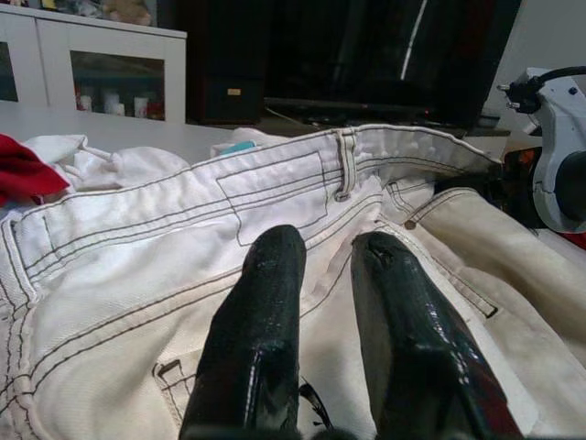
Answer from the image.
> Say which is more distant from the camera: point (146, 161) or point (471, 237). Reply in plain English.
Point (146, 161) is more distant.
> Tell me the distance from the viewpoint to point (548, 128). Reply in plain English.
Approximately 264 millimeters.
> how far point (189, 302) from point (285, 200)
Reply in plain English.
Close to 94 millimeters.
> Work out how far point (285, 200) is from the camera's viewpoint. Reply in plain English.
It's about 222 millimeters away.
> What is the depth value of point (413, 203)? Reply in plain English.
That's 307 millimeters.
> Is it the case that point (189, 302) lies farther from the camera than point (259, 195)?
no
